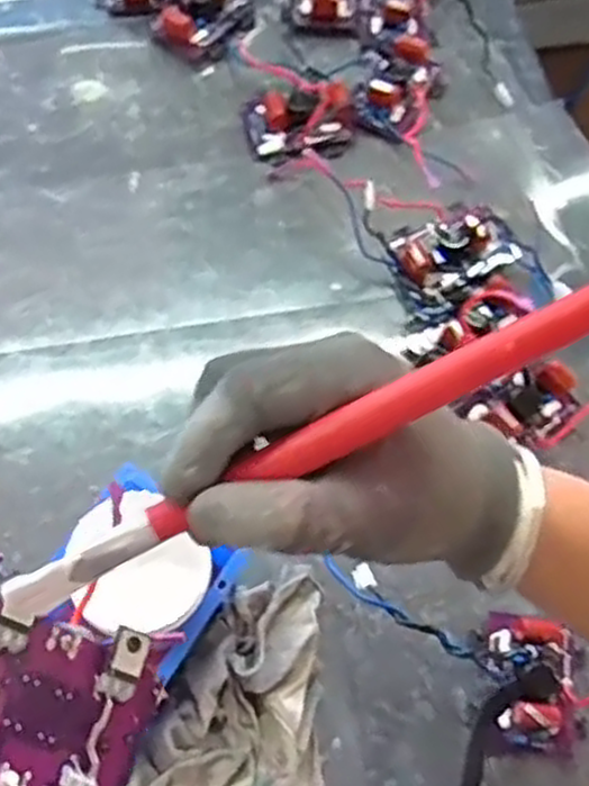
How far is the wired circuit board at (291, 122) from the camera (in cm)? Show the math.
Endpoints: (242, 122), (354, 122)
Real size ≈ 10.4 cm
Apparent size = 354 − 242 = 112 px
Focal length ≈ 840 px
Depth = focal length × real size / apparent size = 840 × 10.4 / 112 = 78.0 cm
